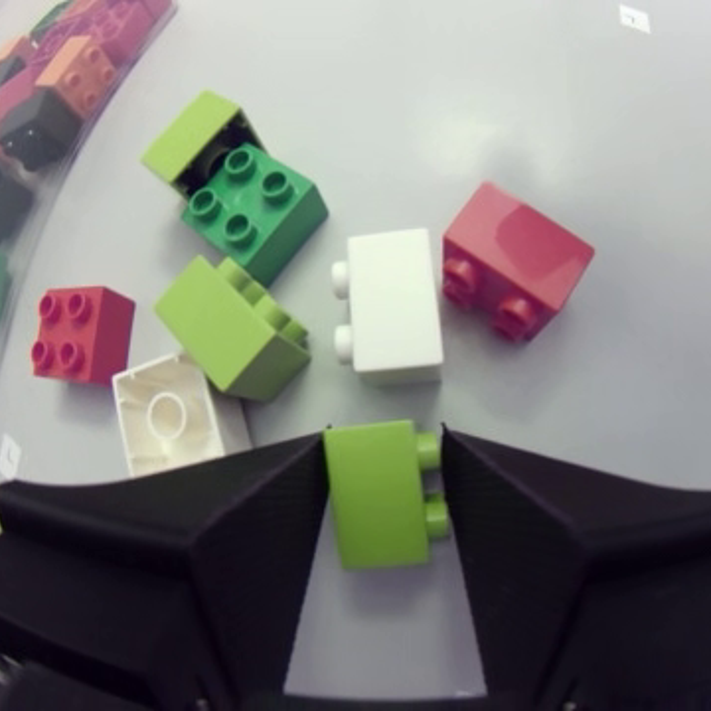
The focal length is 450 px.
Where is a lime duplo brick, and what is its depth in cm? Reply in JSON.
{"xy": [380, 518], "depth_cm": 8.5}
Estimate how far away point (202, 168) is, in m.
0.13
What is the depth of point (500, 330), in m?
0.12
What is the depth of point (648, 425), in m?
0.11
